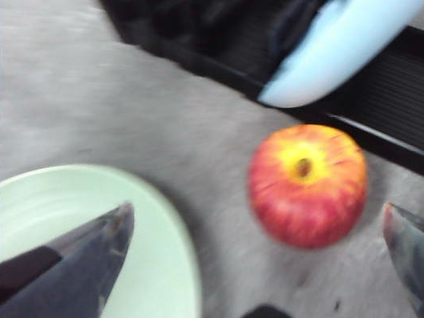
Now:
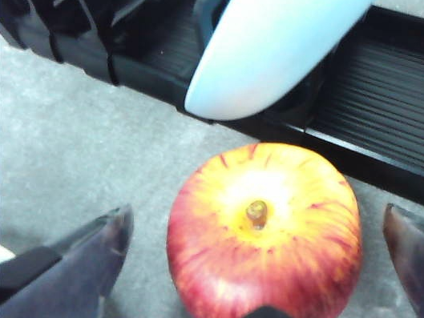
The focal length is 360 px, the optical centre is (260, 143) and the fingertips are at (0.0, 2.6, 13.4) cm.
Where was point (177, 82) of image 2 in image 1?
[245, 77]
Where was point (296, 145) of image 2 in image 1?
[329, 126]
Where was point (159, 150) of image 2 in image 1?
[229, 124]
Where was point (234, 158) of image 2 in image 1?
[290, 132]
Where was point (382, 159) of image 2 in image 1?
[389, 139]
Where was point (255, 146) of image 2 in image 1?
[302, 126]
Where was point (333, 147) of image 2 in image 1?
[355, 128]
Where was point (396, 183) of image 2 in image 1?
[398, 156]
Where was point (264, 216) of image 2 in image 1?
[307, 168]
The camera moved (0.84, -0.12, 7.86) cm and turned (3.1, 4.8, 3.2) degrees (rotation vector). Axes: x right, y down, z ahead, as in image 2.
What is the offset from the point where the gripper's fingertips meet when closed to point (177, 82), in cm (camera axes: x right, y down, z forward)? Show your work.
Same point in image 1: (245, 77)
Lens distortion: small
Corrected for the turn = (245, 77) rotated by (-3.1, -4.8, -3.2) degrees = (212, 98)
Shift in x = 212 - 177 = 35 px
Pixels from centre = 212 - 260 = -48 px
Depth = (focal length * move right - pixels from centre * move ahead) / shift = (360 * 0.84 - (-48) * 7.86) / 35 = (302.4 - (-377.28)) / 35 = 679.68 / 35 = 19.4 cm
Right of the camera = (x - centre x) * depth / focal length = (177 - 260) * 19.4 / 360 = -4.5 cm
Down from the camera = (y - centre y) * depth / focal length = (82 - 143) * 19.4 / 360 = -3.3 cm
From the fingertips = (right, down, depth) - fingertips = (-4.5, -3.3, 19.4) - (0.0, 2.6, 13.4) = (-4.5, -5.9, 6.0) cm
Between the fingers? no
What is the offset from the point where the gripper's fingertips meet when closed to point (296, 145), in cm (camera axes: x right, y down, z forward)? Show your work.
Same point in image 1: (329, 126)
Lens distortion: small
Corrected for the turn = (329, 126) rotated by (-3.1, -4.8, -3.2) degrees = (298, 143)
Shift in x = 298 - 296 = 2 px, too small to triangulate
Estimated depth: about 18.6 cm
Right of the camera = (x - centre x) * depth / focal length = (296 - 260) * 18.6 / 360 = 1.9 cm
Down from the camera = (y - centre y) * depth / focal length = (145 - 143) * 18.6 / 360 = 0.1 cm
From the fingertips = (right, down, depth) - fingertips = (1.9, 0.1, 18.6) - (0.0, 2.6, 13.4) = (1.9, -2.5, 5.2) cm
Between the fingers? no
